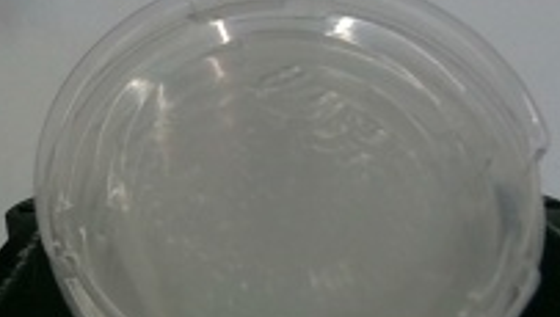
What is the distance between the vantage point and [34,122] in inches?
11.12

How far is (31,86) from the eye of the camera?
294mm

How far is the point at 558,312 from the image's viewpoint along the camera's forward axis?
96mm

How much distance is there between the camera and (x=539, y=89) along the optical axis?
0.302 m

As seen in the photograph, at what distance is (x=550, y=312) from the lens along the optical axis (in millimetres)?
98

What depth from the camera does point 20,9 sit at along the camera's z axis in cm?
32.5

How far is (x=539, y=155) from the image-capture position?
0.267m

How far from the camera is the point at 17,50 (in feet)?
1.012
